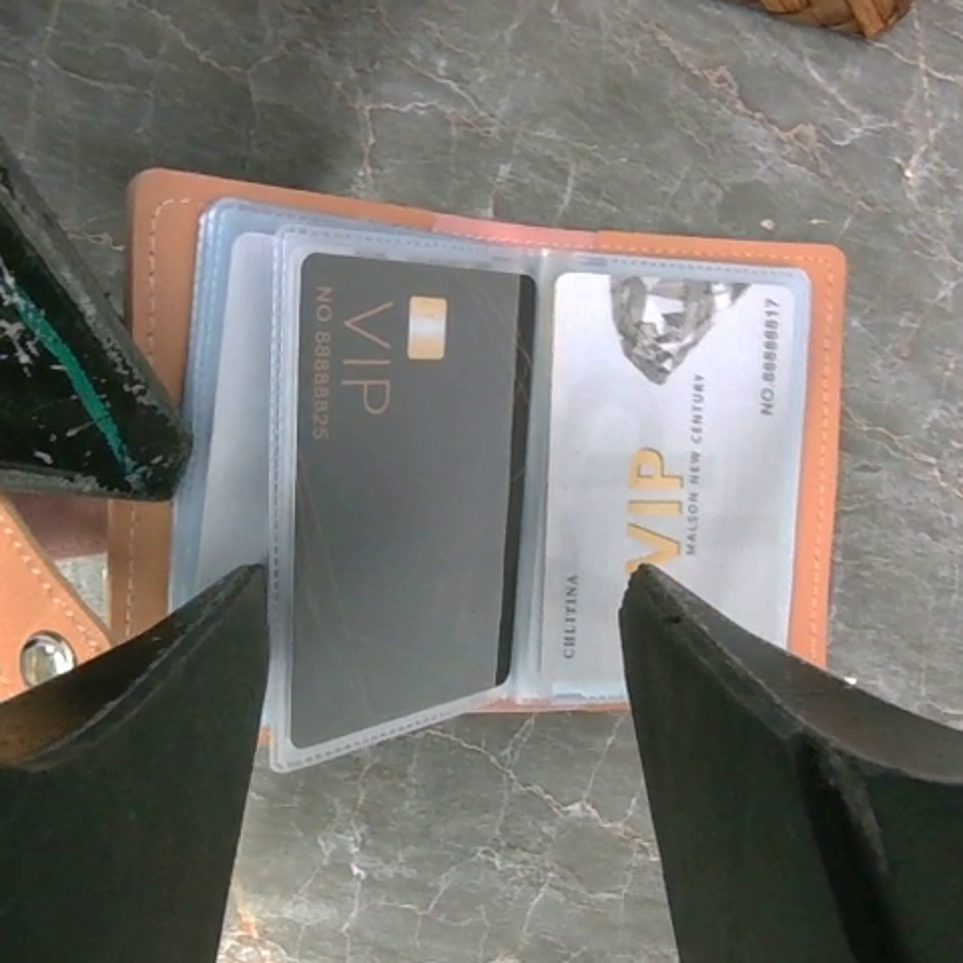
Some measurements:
Seen from the camera, does reaching the white credit card seen at <681, 350> from its left put the hand between the dark grey credit card seen at <414, 330> and the white credit card seen at <681, 350>?
Yes.
If the photo were rotated a quarter turn counterclockwise, would the white credit card seen at <681, 350> end up nearer the bottom or top?
Top.
